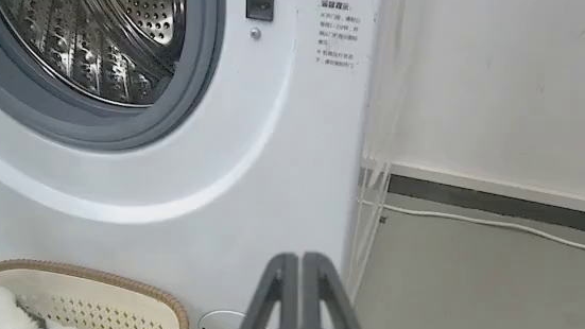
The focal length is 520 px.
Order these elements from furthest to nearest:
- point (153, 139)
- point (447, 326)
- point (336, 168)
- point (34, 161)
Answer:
1. point (447, 326)
2. point (34, 161)
3. point (153, 139)
4. point (336, 168)

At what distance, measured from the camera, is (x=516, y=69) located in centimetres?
89.0

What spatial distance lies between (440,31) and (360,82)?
0.547 metres

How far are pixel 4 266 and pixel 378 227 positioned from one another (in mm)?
628

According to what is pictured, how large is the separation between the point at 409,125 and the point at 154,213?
22.79 inches

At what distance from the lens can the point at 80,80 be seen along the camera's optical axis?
1.991 ft

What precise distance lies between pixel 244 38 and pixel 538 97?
640 millimetres

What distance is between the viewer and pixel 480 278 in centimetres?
87.2

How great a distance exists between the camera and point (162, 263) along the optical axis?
0.585 meters

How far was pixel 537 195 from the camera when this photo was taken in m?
0.972

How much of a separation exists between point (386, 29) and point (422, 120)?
0.576 meters

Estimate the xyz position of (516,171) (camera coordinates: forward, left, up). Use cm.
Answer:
(97.1, -41.0, -1.3)

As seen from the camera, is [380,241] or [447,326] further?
[380,241]

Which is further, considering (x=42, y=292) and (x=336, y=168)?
(x=42, y=292)

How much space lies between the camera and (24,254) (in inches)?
26.02

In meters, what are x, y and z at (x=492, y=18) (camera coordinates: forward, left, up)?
(0.866, -0.315, 0.229)

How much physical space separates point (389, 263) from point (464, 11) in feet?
1.404

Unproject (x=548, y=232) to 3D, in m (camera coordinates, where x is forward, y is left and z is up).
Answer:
(0.976, -0.480, -0.128)

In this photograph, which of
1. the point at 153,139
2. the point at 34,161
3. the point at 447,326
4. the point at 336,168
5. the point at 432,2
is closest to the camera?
the point at 336,168

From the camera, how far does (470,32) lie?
885 millimetres

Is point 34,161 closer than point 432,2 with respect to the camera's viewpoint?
Yes

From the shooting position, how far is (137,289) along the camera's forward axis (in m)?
0.604

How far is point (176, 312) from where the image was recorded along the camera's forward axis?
0.574 m
